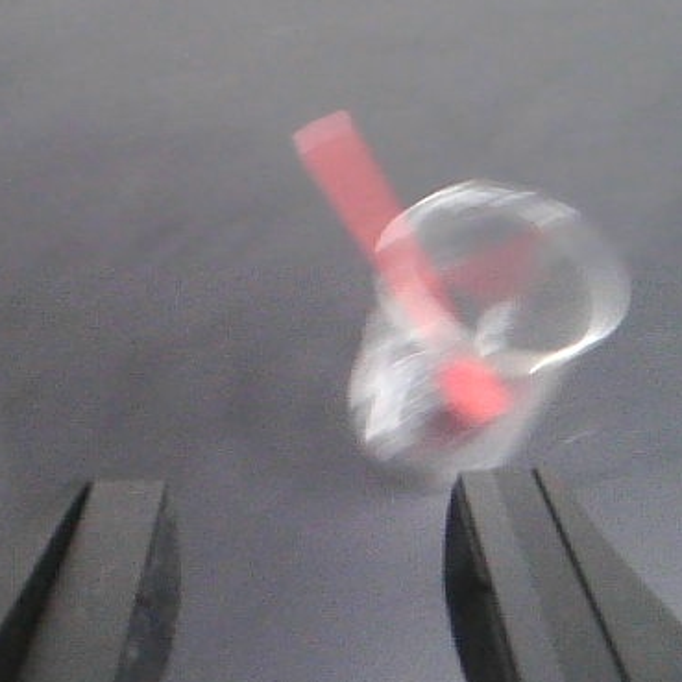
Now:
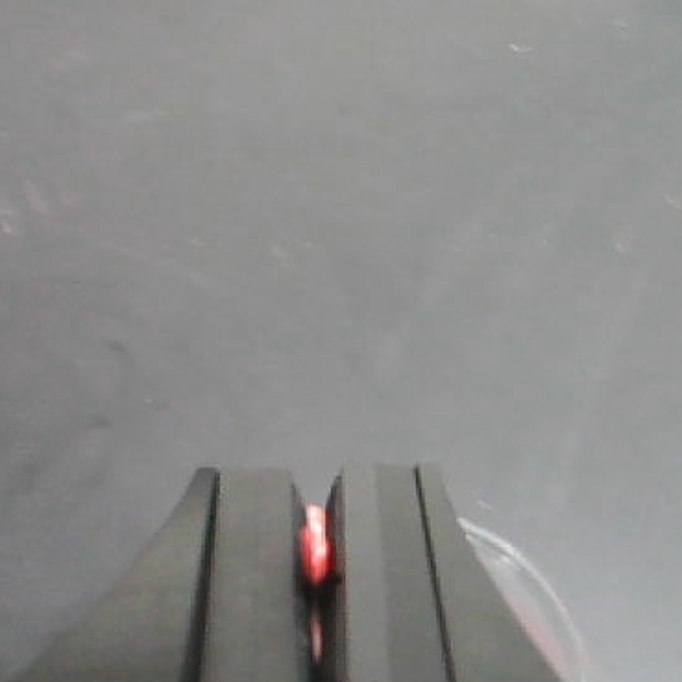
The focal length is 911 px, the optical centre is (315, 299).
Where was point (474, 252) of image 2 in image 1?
[548, 119]
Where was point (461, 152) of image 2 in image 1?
[541, 51]
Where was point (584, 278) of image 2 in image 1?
[649, 136]
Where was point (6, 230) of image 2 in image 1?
[180, 109]
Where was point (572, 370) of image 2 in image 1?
[633, 200]
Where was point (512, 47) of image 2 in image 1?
out of view
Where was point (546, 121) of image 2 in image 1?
[620, 26]
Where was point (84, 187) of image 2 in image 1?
[235, 82]
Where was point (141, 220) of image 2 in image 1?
[277, 102]
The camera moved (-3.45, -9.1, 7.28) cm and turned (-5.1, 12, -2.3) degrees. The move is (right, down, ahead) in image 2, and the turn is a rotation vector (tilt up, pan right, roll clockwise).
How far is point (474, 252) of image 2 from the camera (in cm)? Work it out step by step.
Match in image 1: (548, 119)
Lens distortion: small
Without the rotation = (548, 119) rotated by (5.1, -12, 2.3) degrees = (364, 46)
Disparity in y = 46 - 252 = -206 px
Pixels from centre = 46 - 299 = -253 px
Depth = (focal length × move down - pixels from centre × move ahead) / disparity = (911 × (-9.1) - (-253) × 7.28) / (-206) = (-8290.1 - (-1841.84)) / (-206) = -6448.26 / (-206) = 31.3 cm
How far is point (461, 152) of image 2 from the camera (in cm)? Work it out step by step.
Match in image 1: (541, 51)
Lens distortion: small
Without the rotation = (541, 51) rotated by (5.1, -12, 2.3) degrees = (360, -24)
Disparity in y = -24 - 152 = -176 px
Pixels from centre = -24 - 299 = -323 px
Depth = (focal length × move down - pixels from centre × move ahead) / disparity = (911 × (-9.1) - (-323) × 7.28) / (-176) = (-8290.1 - (-2351.44)) / (-176) = -5938.66 / (-176) = 33.7 cm
